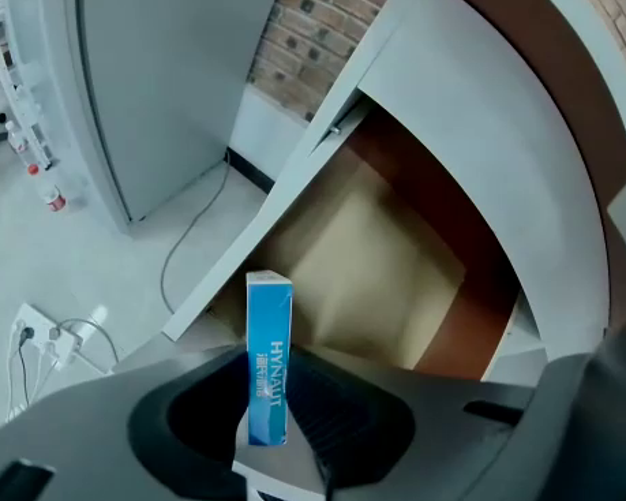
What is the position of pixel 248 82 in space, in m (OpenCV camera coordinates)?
(-0.212, -0.632, 0.617)

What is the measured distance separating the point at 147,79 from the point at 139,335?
0.704m

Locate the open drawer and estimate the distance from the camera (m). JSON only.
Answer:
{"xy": [378, 260], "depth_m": 0.275}

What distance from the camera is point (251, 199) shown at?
885 mm

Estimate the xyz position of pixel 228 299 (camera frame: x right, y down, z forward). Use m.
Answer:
(-0.091, 0.055, 0.210)

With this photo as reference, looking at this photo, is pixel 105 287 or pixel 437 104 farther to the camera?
pixel 105 287

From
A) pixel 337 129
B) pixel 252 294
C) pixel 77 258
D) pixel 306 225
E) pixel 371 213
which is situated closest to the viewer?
pixel 252 294

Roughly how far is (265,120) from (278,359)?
2.749 ft

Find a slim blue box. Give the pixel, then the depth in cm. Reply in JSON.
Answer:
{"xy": [270, 335], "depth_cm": 9.4}

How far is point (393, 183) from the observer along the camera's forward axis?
0.276 meters

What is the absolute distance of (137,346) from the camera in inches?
18.09

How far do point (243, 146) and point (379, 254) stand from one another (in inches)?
31.94

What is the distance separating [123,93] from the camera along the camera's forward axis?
238mm

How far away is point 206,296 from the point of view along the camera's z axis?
0.120 m

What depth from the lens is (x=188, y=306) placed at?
0.115 meters

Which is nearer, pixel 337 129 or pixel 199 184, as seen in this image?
pixel 337 129

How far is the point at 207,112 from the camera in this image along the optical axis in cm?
54.1

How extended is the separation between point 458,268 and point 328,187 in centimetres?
25.2

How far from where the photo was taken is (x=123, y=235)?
1.795ft
